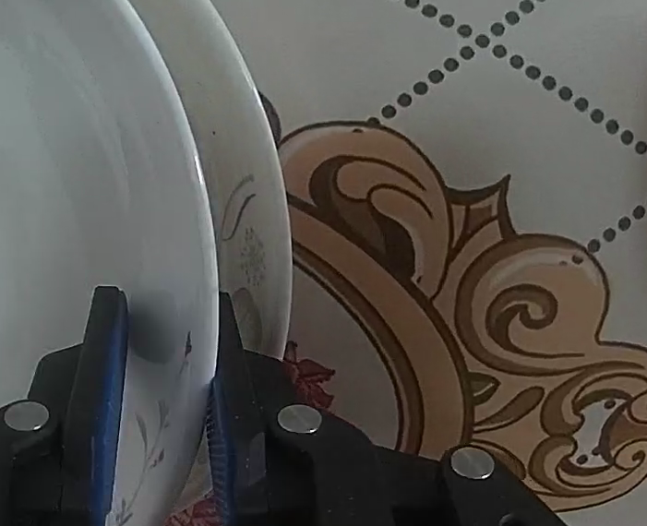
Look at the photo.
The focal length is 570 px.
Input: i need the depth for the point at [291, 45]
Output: ~0.135 m.
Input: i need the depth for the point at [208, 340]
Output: ~0.092 m.
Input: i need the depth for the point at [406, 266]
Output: ~0.145 m.
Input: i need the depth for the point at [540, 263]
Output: ~0.137 m.
